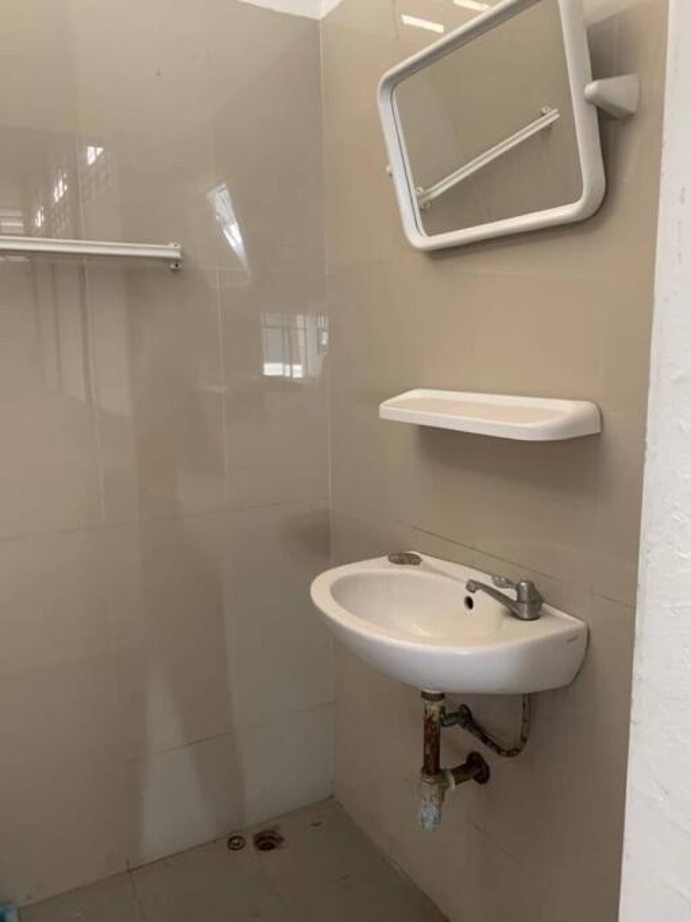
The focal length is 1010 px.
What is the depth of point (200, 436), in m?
2.04
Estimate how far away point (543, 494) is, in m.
1.59
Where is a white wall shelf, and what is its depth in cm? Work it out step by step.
Position in the image: (495, 415)
Opposite edges: (379, 407), (601, 423)
Apparent size = sqrt((601 - 379)^2 + (423 - 407)^2) = 223 px
Real size ≈ 34.4 cm
Depth = focal length * real size / apparent size = 1010 * 34.4 / 223 = 155.8 cm
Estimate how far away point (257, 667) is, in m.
2.19
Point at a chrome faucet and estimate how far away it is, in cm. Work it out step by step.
Position in the image: (522, 595)
Opposite edges: (468, 579), (541, 608)
Apparent size = sqrt((541 - 468)^2 + (608 - 579)^2) = 79 px
Real size ≈ 12.1 cm
Depth = focal length * real size / apparent size = 1010 * 12.1 / 79 = 154.7 cm
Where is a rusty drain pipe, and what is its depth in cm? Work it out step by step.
Position in the image: (433, 766)
Opposite edges: (437, 828), (440, 694)
Apparent size = sqrt((440 - 437)^2 + (828 - 694)^2) = 134 px
Real size ≈ 22.5 cm
Depth = focal length * real size / apparent size = 1010 * 22.5 / 134 = 169.6 cm
